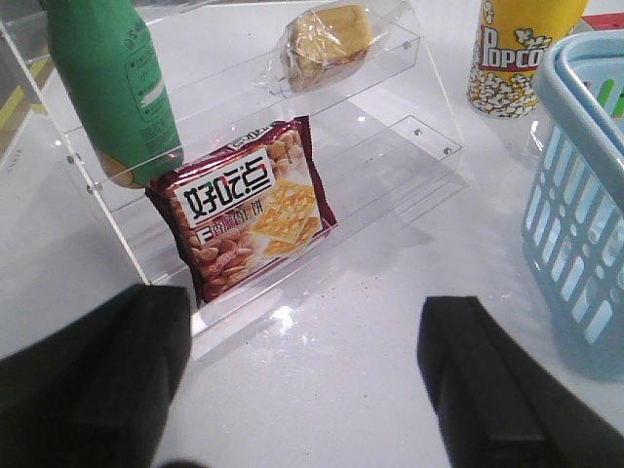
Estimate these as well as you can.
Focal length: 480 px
Q1. To separate the popcorn cup from the maroon-edged cracker packet @ (x=244, y=209) by inserting the gripper between them, on which side of the maroon-edged cracker packet @ (x=244, y=209) does it enter in the image, left or right?
A1. right

Q2. If x were measured leftward from the right edge, which of the popcorn cup and the image centre would have the higher x, the object or the centre?
A2. the centre

Q3. If a tool sweeps the green bottle @ (x=102, y=53) rightward in the camera image, does the green bottle @ (x=102, y=53) get closer to the maroon-edged cracker packet @ (x=244, y=209)?
A3. yes

Q4. For someone standing in front of the camera and facing it, is the green bottle @ (x=102, y=53) to their left or right?
A4. right

Q5. If a sonar at the camera pinged, whose echo would come back last, the green bottle @ (x=102, y=53) or the popcorn cup?
A5. the popcorn cup

